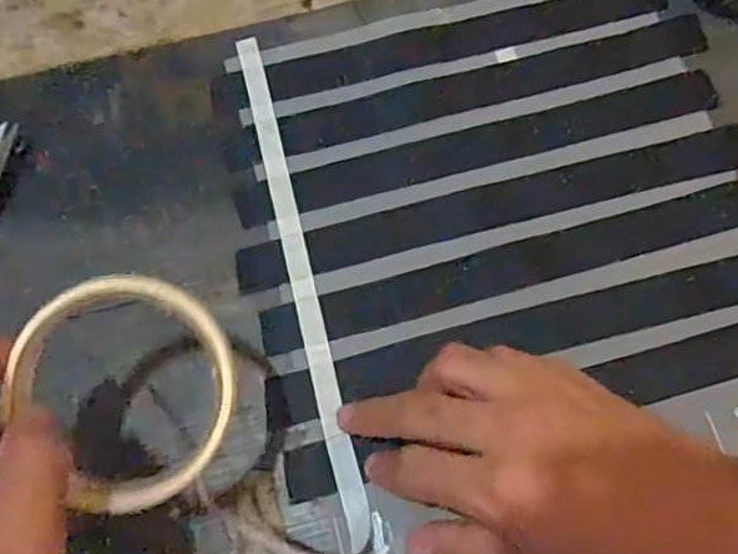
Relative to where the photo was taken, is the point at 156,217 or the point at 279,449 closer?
the point at 279,449

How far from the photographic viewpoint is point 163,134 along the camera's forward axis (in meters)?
0.403

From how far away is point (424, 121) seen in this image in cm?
41.3

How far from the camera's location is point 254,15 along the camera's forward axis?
1.376ft

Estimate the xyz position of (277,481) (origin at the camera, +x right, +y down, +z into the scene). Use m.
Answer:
(-0.044, 0.098, 0.346)

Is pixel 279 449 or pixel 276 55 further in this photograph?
pixel 276 55

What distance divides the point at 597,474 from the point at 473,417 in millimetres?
54

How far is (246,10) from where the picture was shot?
1.378 ft

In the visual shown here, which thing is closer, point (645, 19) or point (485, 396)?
point (485, 396)

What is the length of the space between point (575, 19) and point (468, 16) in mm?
65

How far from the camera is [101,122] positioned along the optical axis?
40.3 centimetres

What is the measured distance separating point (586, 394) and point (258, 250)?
7.30 inches

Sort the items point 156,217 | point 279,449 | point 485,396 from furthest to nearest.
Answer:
point 156,217 → point 279,449 → point 485,396

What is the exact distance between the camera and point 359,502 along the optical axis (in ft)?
1.110

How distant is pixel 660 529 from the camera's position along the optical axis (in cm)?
27.3

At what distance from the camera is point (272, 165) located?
1.288 feet

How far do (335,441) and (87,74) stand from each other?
257 millimetres

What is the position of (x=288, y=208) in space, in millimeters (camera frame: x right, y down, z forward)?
(-44, -38, 385)

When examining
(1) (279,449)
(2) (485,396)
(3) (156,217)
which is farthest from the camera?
(3) (156,217)

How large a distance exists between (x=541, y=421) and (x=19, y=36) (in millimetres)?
371

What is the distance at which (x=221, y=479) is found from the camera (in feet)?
1.126

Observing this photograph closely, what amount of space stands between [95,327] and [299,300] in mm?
102

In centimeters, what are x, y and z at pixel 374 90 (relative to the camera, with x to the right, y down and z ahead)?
(0.4, -11.1, 40.7)
